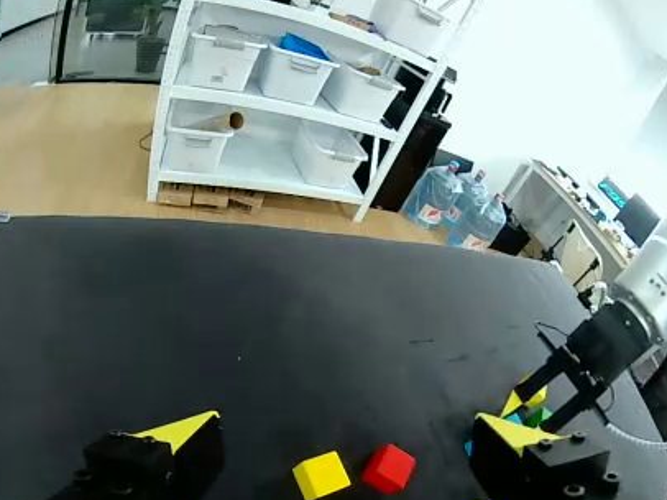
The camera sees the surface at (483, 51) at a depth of 201.5 cm.
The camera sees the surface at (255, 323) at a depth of 33.0 cm.
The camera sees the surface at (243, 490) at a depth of 20.7 cm.
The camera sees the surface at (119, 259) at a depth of 31.6 cm.
